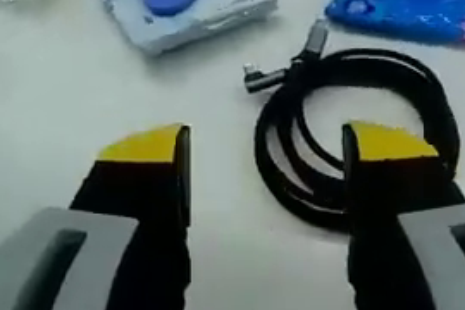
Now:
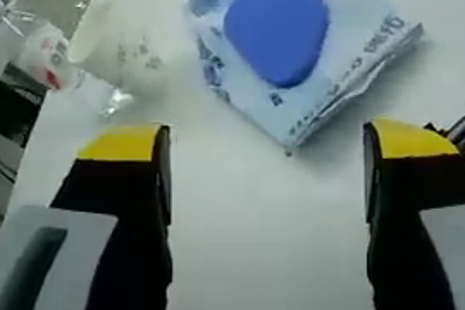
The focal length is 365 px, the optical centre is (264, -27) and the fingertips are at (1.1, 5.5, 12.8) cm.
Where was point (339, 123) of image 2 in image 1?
[193, 48]
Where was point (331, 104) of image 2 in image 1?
[189, 32]
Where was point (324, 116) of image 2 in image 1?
[181, 39]
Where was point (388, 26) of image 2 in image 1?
out of view
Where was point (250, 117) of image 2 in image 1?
[122, 27]
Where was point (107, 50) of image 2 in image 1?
out of view
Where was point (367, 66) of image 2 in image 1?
[223, 14]
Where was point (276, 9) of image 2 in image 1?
out of view
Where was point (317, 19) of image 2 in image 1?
out of view
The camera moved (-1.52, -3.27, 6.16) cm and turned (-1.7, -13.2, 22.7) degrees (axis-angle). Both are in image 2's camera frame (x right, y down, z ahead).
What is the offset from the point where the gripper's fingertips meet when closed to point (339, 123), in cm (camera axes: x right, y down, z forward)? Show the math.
In image 1: (193, 48)
Lens distortion: too large to triangulate
Depth ≈ 19.3 cm
Right of the camera ≈ 4.3 cm
Down from the camera ≈ 8.6 cm
Offset = (right, down, depth) - fingertips = (4.3, 8.6, 19.3) - (1.1, 5.5, 12.8) = (3.2, 3.1, 6.5) cm
Would closing now pinch that exact spot? no
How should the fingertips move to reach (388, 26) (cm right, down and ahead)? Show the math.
In image 1: out of view, so can't triangulate
Depth ≈ 20.0 cm
Right of the camera ≈ 7.1 cm
Down from the camera ≈ 3.1 cm
Offset = (right, down, depth) - fingertips = (7.1, 3.1, 20.0) - (1.1, 5.5, 12.8) = (6.0, -2.4, 7.2) cm
Would closing now pinch that exact spot? no
